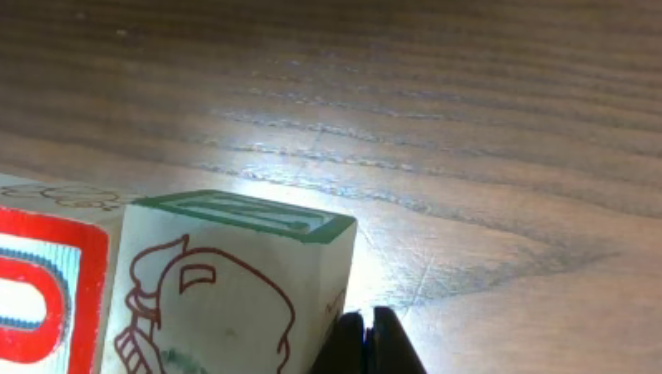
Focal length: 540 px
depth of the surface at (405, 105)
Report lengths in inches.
~6.5 inches
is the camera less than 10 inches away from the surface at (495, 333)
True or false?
true
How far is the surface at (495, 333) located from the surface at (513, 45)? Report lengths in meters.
~0.095 meters
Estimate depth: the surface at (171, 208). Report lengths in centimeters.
~7.7 centimeters
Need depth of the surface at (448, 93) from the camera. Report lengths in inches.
~6.4 inches
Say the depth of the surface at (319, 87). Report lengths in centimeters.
~16.5 centimeters
